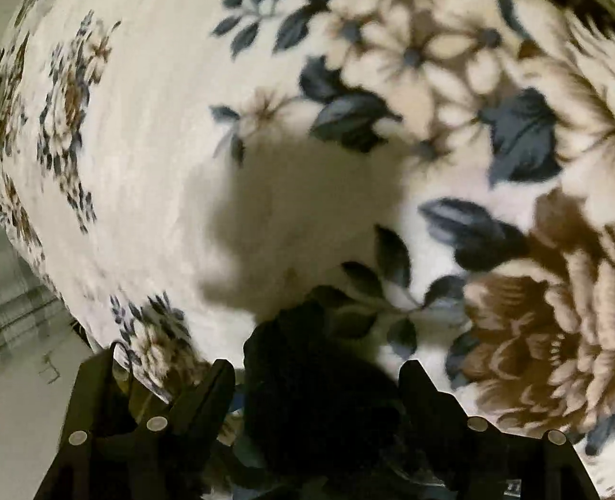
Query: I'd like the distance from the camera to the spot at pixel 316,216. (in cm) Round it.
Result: 14 centimeters
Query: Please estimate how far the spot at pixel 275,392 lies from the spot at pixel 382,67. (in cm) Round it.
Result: 16 centimeters
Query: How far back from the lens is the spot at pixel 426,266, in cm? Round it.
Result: 12 centimeters
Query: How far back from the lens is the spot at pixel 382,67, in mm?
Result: 101 millimeters
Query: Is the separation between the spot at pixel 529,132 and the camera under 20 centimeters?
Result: Yes
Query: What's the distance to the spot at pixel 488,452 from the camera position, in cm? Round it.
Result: 5 centimeters
